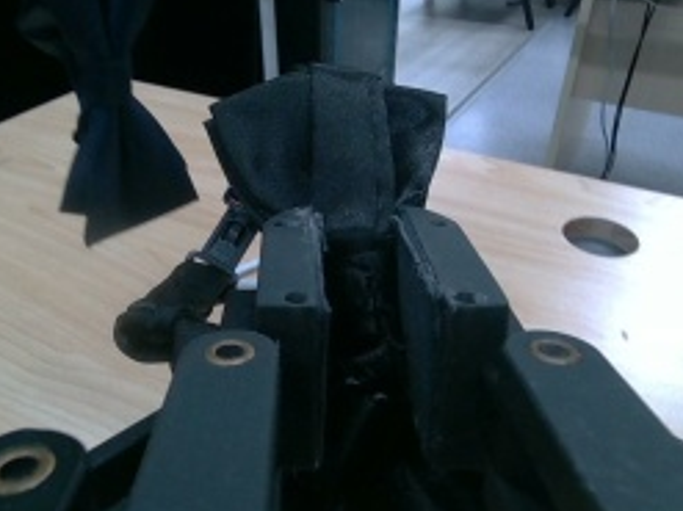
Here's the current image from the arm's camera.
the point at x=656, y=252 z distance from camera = 413 millimetres
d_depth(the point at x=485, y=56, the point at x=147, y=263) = 2383 millimetres
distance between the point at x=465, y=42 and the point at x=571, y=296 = 2812 millimetres
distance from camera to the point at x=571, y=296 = 374 millimetres
